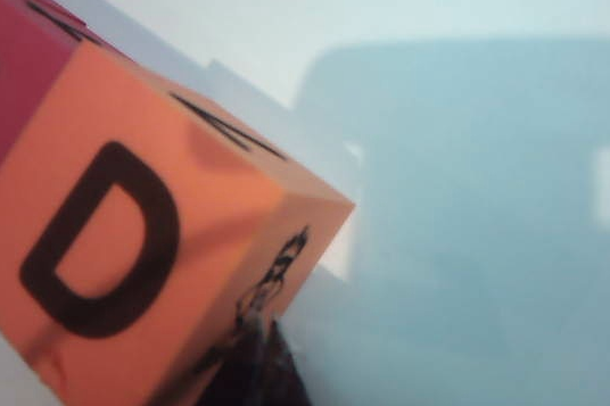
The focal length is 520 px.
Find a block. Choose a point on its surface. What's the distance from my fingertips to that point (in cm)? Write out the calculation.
Where the fingertips would meet: pixel (264, 333), depth ≈ 9.6 cm
Block: pixel (138, 222), depth ≈ 8.8 cm
Forward = object depth − fingertip depth = 8.8 − 9.6 = -0.8 cm
Right of the fingertips ≈ -2.1 cm
Down from the fingertips ≈ -2.2 cm
Straight-line distance = √(forward² + right² + down²) = √((-0.8)² + (-2.1)² + (-2.2)²) = 3.1 cm
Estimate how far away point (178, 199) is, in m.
0.086
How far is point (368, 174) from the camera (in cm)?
13.0
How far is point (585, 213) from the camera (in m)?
0.115
